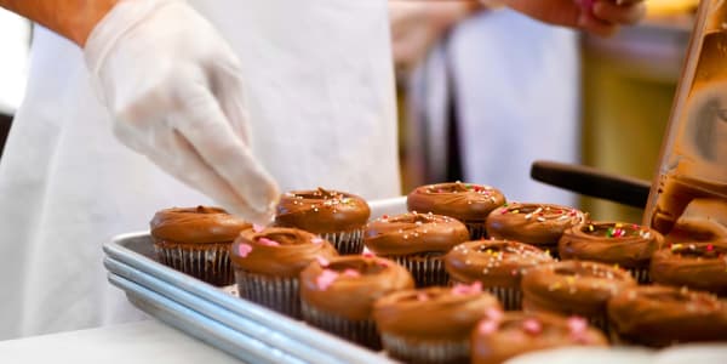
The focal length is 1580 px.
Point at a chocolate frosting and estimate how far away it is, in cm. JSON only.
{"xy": [433, 312], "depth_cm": 91.1}
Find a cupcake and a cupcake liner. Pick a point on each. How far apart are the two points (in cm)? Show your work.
Cupcake: pixel (349, 294), depth ~ 95.7 cm
Cupcake liner: pixel (342, 325), depth ~ 96.6 cm
Offset across the image ~ 2.0 cm
Depth offset = 96.6 - 95.7 = 0.9 cm
Straight-line distance = sqrt(offset across the image**2 + depth offset**2) = sqrt(2.0**2 + 0.9**2) = 2.2 cm
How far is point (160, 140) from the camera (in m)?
1.008
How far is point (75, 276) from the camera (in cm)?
128.7
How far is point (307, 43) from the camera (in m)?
1.351
